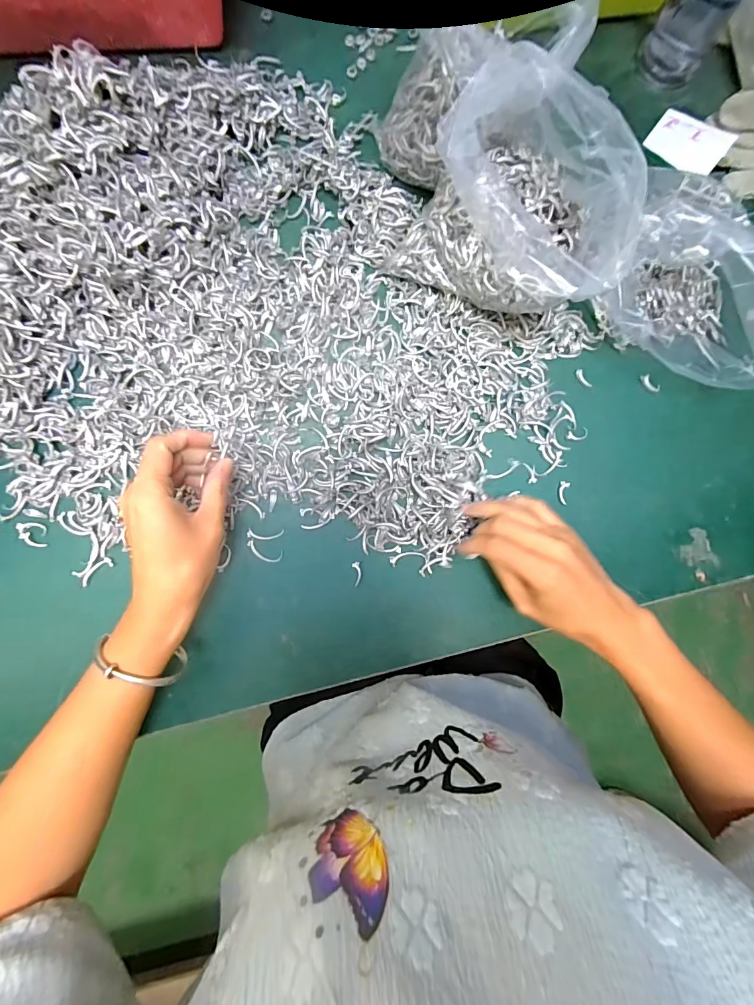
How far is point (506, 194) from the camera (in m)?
0.272
